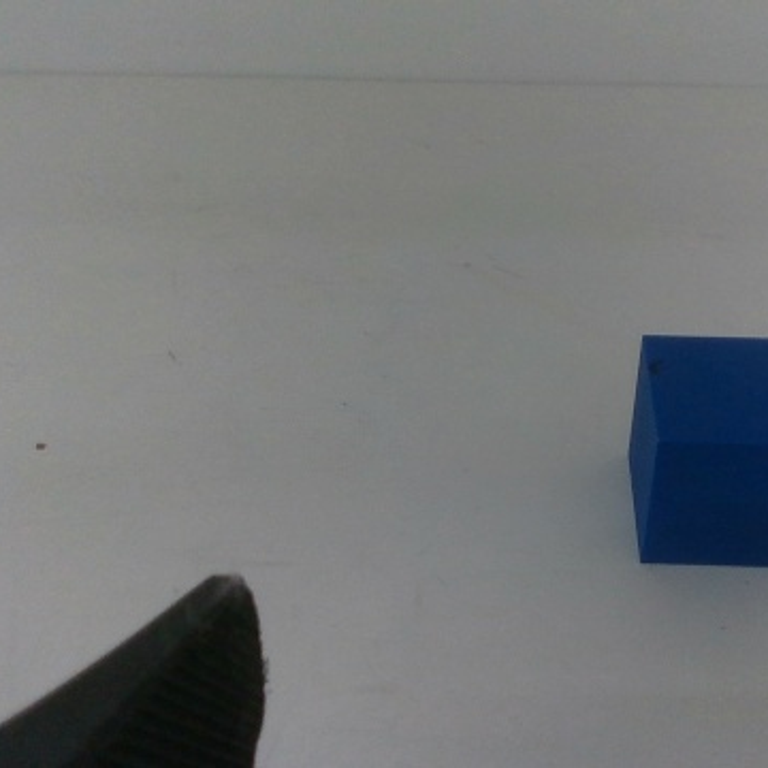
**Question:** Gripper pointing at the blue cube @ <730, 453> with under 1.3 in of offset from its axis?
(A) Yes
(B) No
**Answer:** B

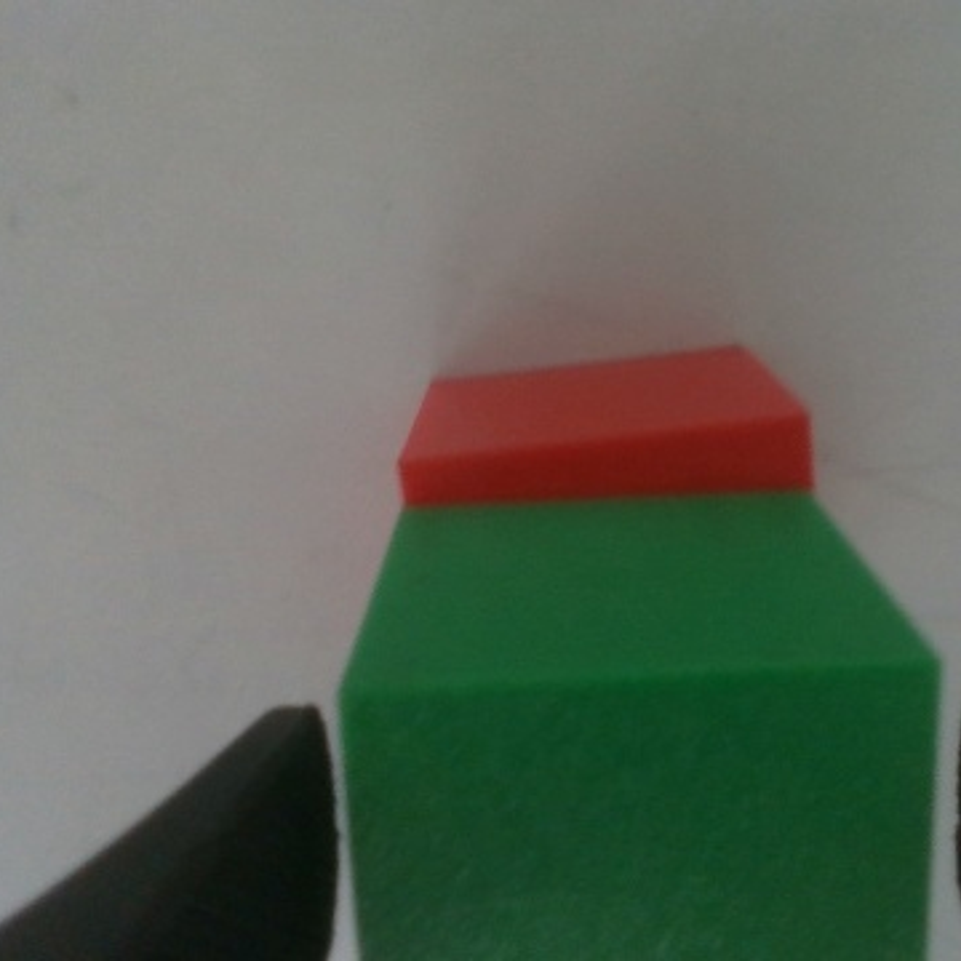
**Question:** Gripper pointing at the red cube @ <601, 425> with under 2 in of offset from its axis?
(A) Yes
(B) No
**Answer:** A

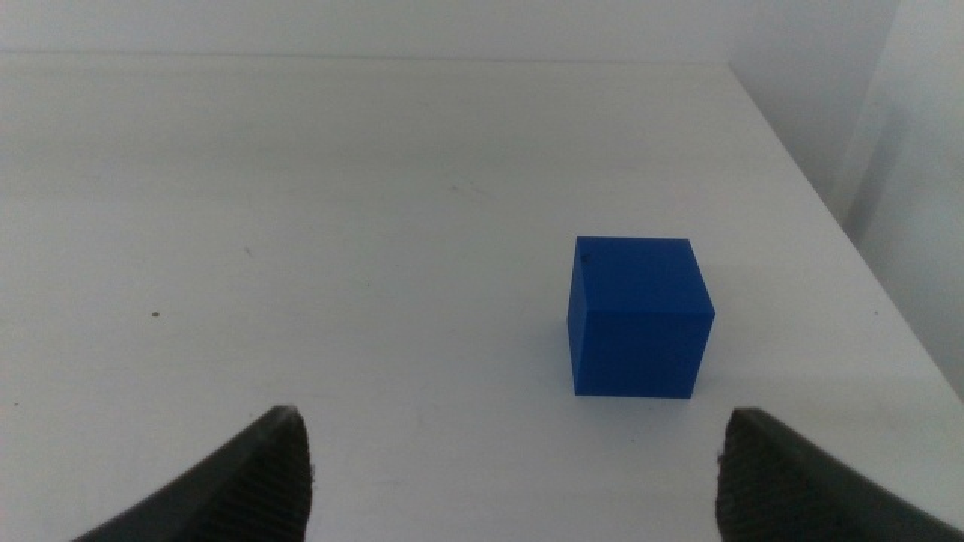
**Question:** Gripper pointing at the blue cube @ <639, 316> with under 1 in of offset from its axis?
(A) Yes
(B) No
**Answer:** B

